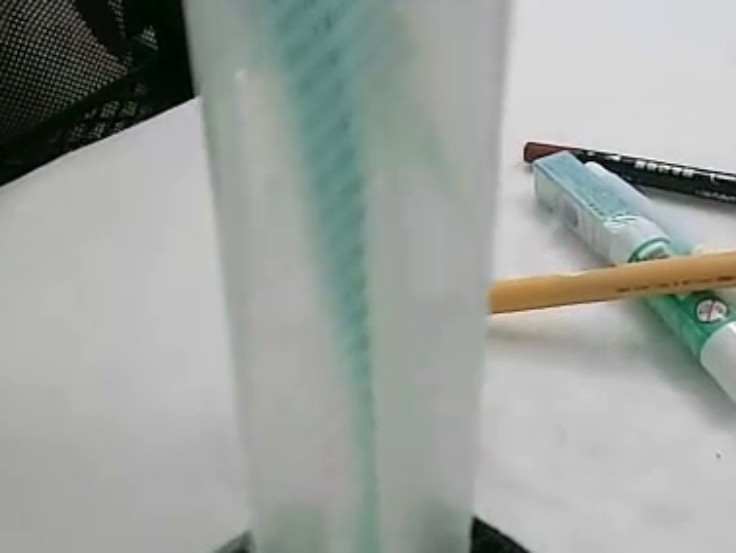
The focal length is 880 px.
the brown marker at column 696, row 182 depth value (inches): 14
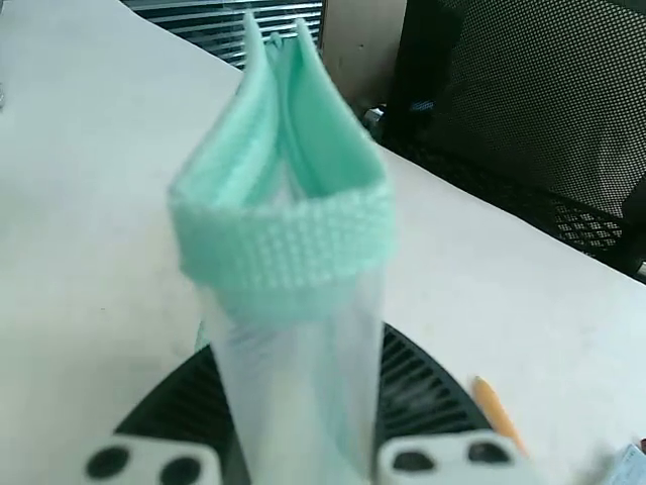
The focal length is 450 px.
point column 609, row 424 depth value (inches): 12
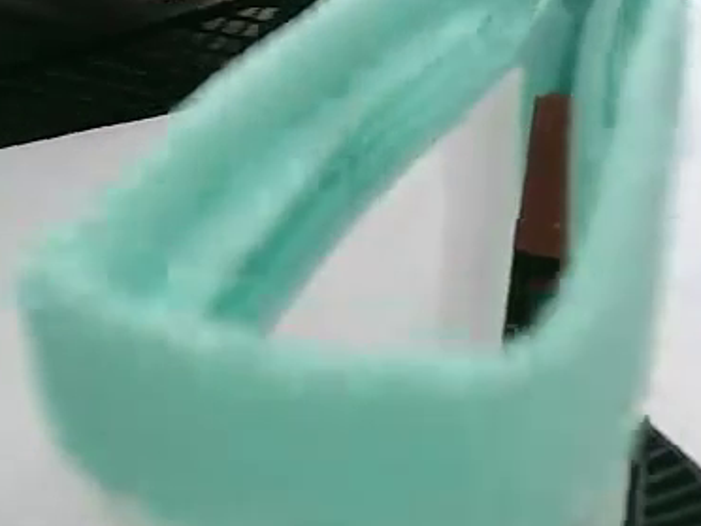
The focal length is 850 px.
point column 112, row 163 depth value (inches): 16
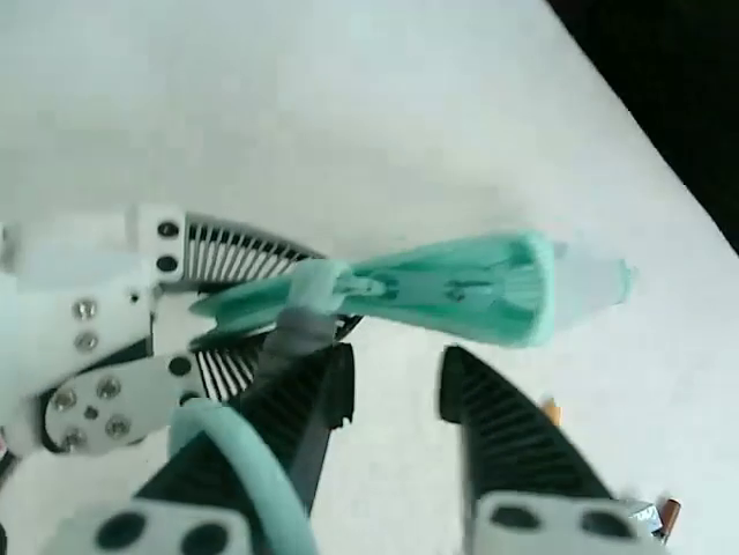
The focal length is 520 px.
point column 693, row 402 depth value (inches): 16
